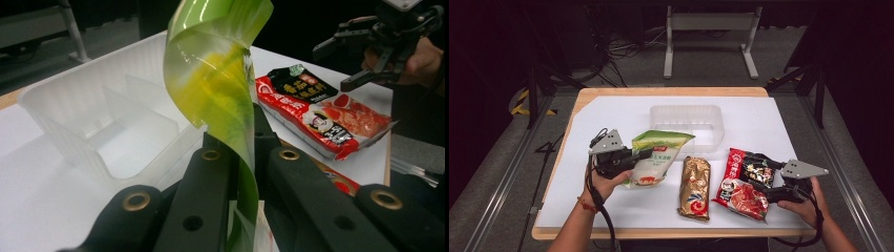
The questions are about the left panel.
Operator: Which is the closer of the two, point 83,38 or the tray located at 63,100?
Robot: tray located at 63,100
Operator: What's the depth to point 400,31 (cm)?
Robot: 30
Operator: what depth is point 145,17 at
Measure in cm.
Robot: 128
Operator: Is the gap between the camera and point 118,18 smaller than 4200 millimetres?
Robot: yep
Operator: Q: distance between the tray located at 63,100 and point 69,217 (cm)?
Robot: 13
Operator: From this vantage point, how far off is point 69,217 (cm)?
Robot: 23
